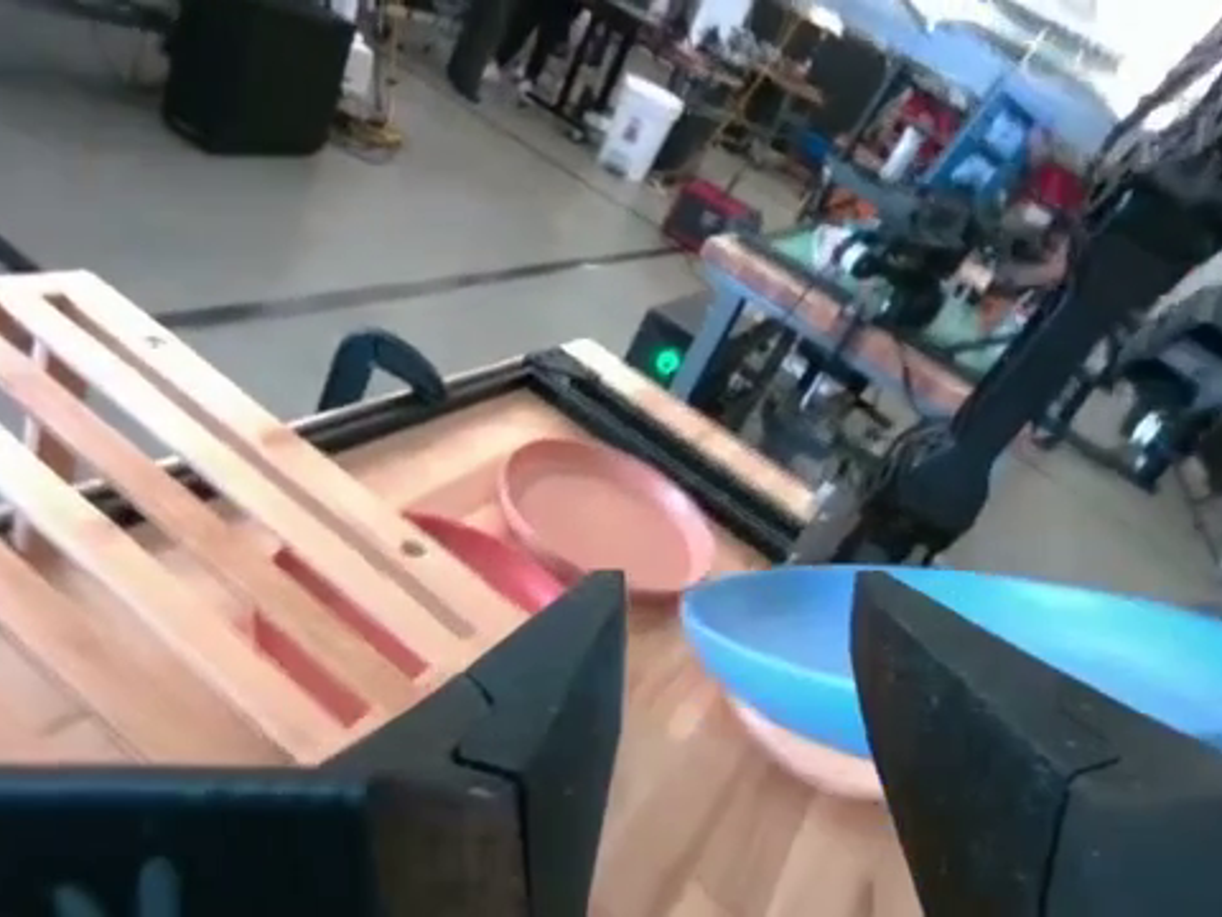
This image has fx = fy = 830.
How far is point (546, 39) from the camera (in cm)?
550.9
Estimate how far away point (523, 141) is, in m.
5.20
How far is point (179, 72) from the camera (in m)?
2.97
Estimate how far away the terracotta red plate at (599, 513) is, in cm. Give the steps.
Real size ~ 19.1 cm
Edges: (499, 489), (713, 546)
Size in the image = sqrt((713 - 499)**2 + (546 - 489)**2) = 221 px
Distance = focal length * real size / size in the image = 830 * 19.1 / 221 = 71.7 cm
